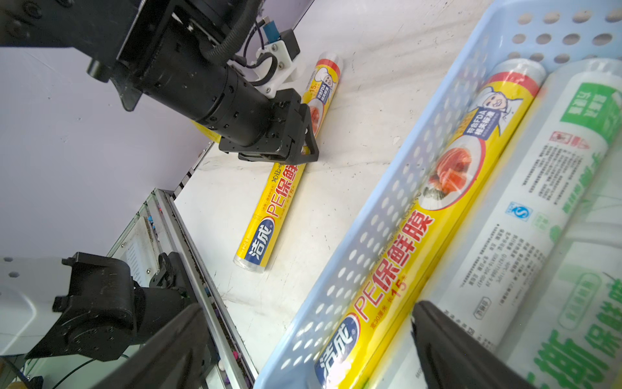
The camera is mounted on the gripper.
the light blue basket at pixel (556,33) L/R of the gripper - Right.
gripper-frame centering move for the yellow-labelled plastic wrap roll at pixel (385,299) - Right: 59 millimeters, then down: 55 millimeters.
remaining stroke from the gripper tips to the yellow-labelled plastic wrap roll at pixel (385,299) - 52 millimeters.
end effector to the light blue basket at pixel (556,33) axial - 131 millimeters.
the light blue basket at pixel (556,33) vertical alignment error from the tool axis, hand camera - Up: 113 millimeters.
